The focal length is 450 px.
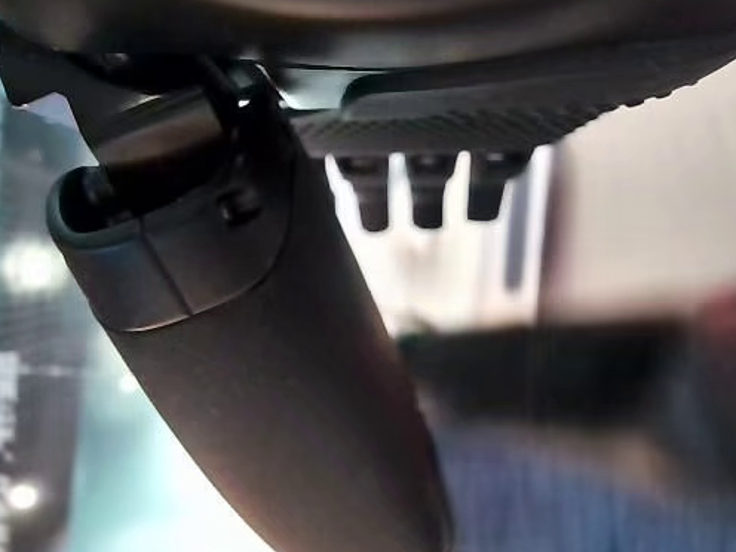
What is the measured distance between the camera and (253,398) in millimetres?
64

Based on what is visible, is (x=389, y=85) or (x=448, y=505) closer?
(x=389, y=85)

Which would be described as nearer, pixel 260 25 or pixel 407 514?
pixel 260 25

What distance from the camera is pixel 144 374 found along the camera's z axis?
0.062 m

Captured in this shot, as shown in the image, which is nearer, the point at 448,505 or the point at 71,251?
the point at 71,251

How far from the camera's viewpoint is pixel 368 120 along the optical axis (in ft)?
0.221

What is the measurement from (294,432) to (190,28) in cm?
5.3

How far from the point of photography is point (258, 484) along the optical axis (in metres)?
0.069

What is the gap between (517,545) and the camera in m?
0.218

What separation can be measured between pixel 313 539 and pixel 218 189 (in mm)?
57

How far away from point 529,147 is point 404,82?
1.27 inches

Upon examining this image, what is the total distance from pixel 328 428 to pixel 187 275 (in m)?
0.031

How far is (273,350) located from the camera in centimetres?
6.3

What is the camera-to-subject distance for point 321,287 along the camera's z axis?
63 millimetres

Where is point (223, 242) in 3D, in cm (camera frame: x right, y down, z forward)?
(-1.8, -0.4, 5.7)

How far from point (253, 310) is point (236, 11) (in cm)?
3.4

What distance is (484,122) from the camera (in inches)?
2.65

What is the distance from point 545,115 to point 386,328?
0.136ft

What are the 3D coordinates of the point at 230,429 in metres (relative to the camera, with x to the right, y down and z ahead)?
(-0.020, 0.023, 0.066)

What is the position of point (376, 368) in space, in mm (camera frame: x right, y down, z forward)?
(1, 15, 70)

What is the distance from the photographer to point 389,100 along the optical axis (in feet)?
0.198
